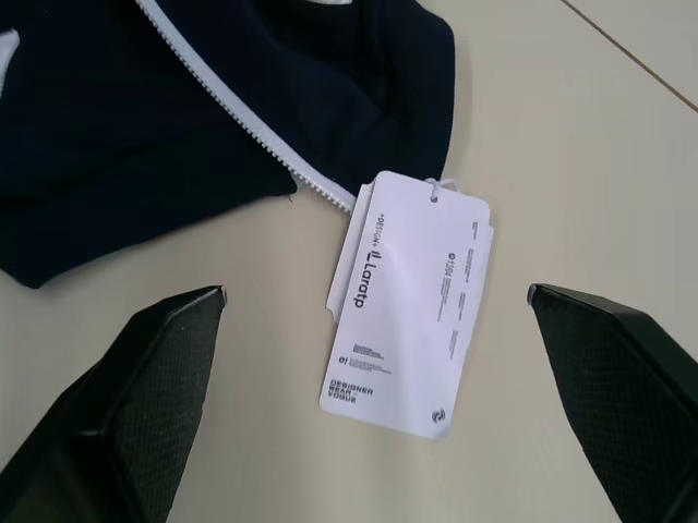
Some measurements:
Between point x=390, y=363 and point x=159, y=424, which is further from where the shot was taken? -> Of point x=159, y=424 and point x=390, y=363, the camera is farther from point x=390, y=363.
What distance separates point x=586, y=300 from the camera? (Unit: mm) -> From the look of it, point x=586, y=300 is 82 millimeters from the camera.
Depth check: which is nearer the camera, point x=321, y=56 or point x=115, y=380? -> Between point x=321, y=56 and point x=115, y=380, the one more in the foreground is point x=115, y=380.
How far does the camera sit from point x=64, y=160? (Unit: mm) -> Measured from the camera, point x=64, y=160 is 204 millimeters away.
How far back from the lens is point x=398, y=280? (Unit: mm) -> Seen from the camera, point x=398, y=280 lies at a depth of 200 millimeters.
